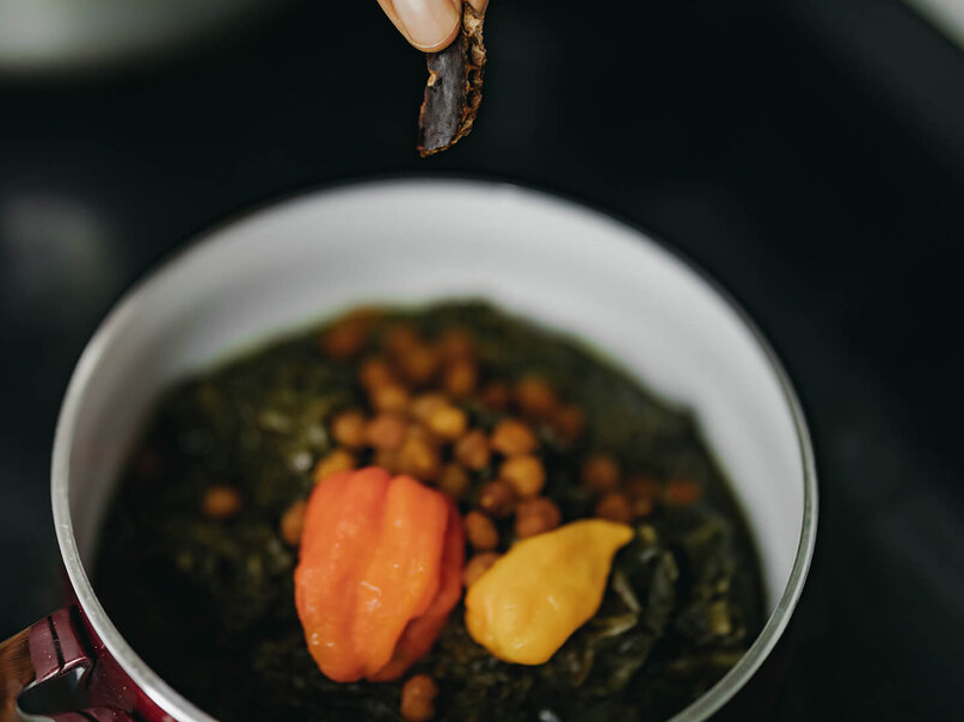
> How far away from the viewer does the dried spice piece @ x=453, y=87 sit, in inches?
Roughly 13.5 in from the viewpoint.
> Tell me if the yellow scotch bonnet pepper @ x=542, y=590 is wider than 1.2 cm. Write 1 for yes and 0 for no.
1
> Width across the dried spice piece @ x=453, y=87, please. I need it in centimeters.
Maybe 1.2 cm.
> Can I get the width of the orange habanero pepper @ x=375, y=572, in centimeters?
Somewhere near 3.5 cm.
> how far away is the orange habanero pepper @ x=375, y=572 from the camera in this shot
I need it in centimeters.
The camera is 33.9 cm from the orange habanero pepper @ x=375, y=572.
